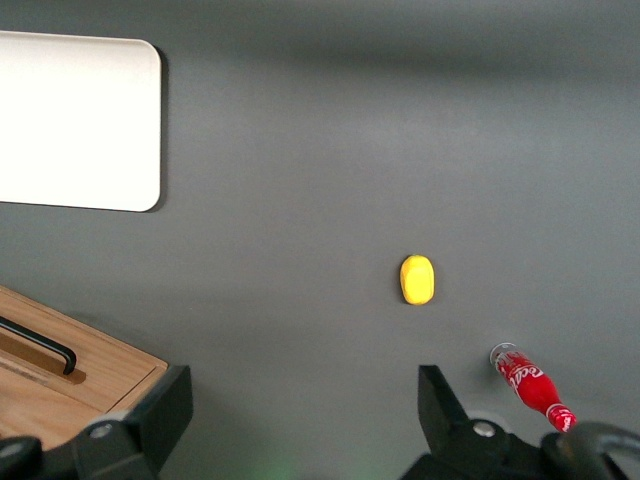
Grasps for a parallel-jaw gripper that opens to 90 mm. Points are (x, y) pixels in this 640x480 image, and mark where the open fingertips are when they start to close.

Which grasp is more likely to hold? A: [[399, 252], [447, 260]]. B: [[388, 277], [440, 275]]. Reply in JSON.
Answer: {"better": "B", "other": "slips"}

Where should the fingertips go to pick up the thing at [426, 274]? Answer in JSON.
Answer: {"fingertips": [[393, 278], [435, 276]]}

